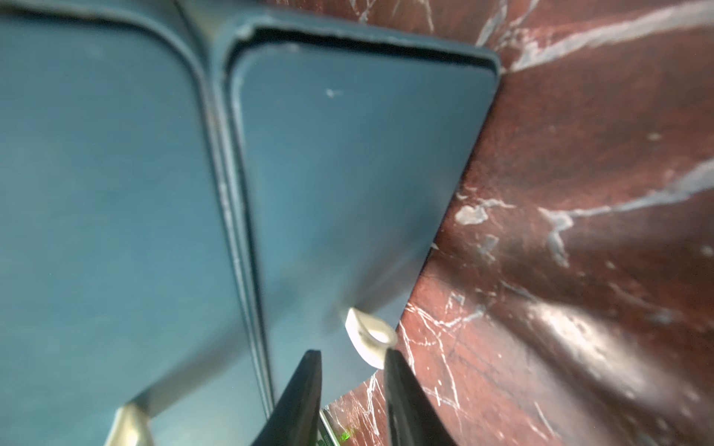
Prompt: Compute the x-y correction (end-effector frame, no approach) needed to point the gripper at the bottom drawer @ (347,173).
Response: 0.1 inches left / 2.7 inches up.

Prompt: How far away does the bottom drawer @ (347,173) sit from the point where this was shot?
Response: 2.5 inches.

